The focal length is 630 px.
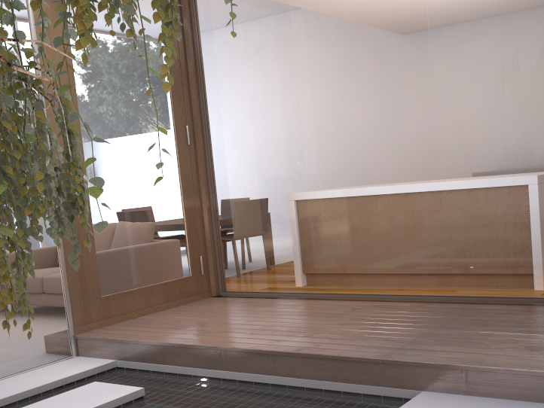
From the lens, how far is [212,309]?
4716mm

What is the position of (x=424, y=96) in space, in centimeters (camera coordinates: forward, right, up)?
(389, 91, 67)

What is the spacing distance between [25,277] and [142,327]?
234cm

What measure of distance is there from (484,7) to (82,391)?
2994mm

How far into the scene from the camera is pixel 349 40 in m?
4.24

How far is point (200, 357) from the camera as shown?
3.73 m

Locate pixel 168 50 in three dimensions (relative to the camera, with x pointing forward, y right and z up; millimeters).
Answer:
(1515, -219, 332)

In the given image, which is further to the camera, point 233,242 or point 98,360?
point 233,242

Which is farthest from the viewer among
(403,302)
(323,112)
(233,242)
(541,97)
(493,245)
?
(233,242)

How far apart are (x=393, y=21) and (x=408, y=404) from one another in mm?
2439

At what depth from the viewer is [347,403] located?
9.56 ft

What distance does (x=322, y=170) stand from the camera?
177 inches

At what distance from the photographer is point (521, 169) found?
348cm

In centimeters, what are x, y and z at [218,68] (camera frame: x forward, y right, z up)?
(509, -39, 101)

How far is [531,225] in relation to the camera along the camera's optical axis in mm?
3456

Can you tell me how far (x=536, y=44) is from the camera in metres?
3.36

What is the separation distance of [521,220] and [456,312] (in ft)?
2.16

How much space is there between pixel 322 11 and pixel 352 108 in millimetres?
688

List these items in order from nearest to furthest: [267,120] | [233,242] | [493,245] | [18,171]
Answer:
[18,171] < [493,245] < [267,120] < [233,242]

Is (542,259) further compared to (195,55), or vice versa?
(195,55)

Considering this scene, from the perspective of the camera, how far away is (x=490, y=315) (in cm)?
336

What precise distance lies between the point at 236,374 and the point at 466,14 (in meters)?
2.40

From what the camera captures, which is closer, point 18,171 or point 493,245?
point 18,171
